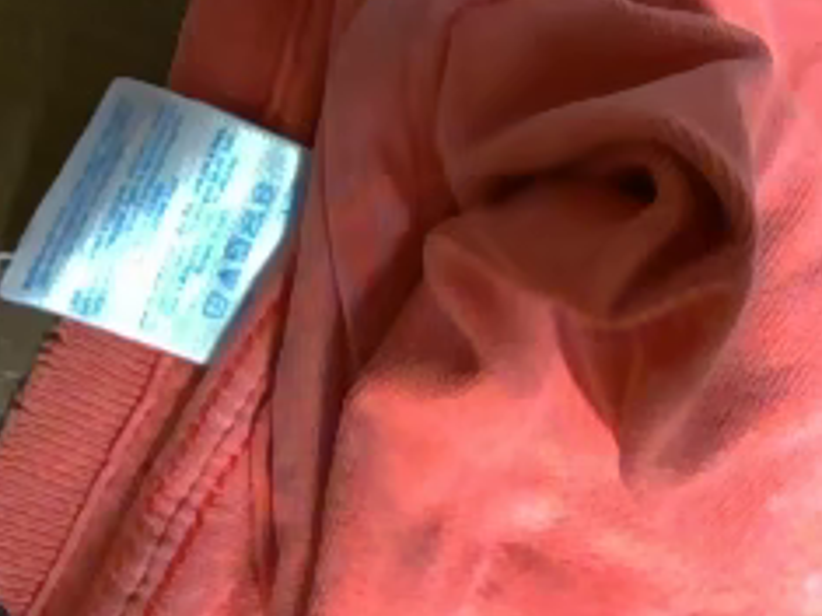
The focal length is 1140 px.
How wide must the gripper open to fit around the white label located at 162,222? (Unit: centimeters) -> 2.8
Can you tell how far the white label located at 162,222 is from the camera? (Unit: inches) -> 5.7
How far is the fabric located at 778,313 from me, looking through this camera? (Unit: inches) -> 5.6
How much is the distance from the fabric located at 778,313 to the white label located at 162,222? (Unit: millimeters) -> 79
